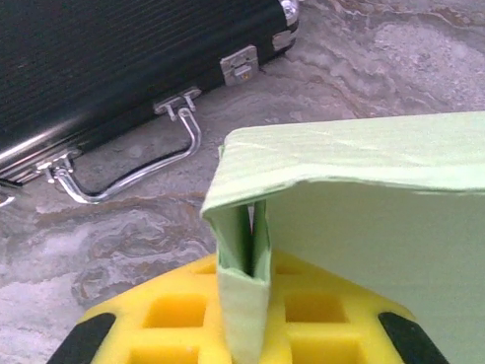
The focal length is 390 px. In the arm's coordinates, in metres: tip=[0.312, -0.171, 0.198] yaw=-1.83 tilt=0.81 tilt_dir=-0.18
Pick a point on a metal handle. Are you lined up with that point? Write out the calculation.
Metal handle: at (130, 176)
Spot straight below the gripper: (265, 273)
Offset right in the picture ≈ -0.096 m
Offset up in the picture ≈ 0.067 m
Picture right, in the arm's axes = (cos(yaw), sin(yaw)) = (cos(-1.83), sin(-1.83)) = (-0.256, -0.967)
Picture up, in the arm's axes = (-sin(yaw), cos(yaw)) = (0.967, -0.256)
Move = offset right * picture right + offset up * picture up = -0.096 * (-0.256, -0.967) + 0.067 * (0.967, -0.256) = (0.089, 0.076) m
Target = tip + move = (0.312, -0.171) + (0.089, 0.076) = (0.401, -0.095) m
Distance to move = sqrt(0.089^2 + 0.076^2) = 0.117 m
Lined up (within 0.02 m)? 0.117 >= 0.02, so no
